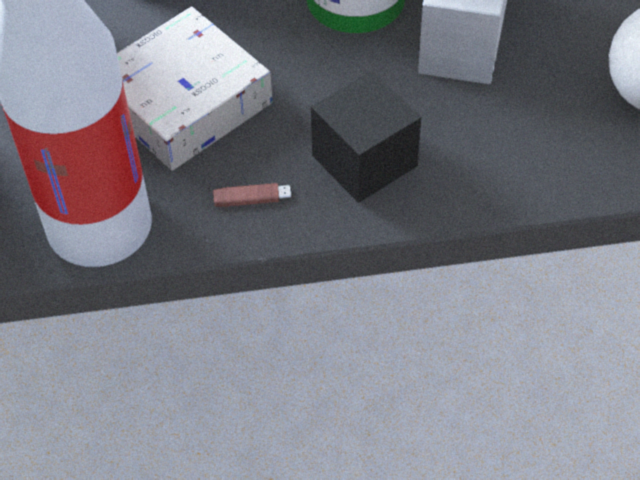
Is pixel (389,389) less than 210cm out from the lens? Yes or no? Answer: Yes
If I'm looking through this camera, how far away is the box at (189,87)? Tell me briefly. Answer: Measured from the camera, the box at (189,87) is 73.0cm away.
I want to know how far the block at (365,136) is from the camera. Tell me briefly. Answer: The distance from the camera to the block at (365,136) is 68.6cm.
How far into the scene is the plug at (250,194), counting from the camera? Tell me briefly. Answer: The distance between the lens and the plug at (250,194) is 71.3cm.
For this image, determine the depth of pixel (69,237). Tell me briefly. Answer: The z-distance from the camera to pixel (69,237) is 67.2cm.
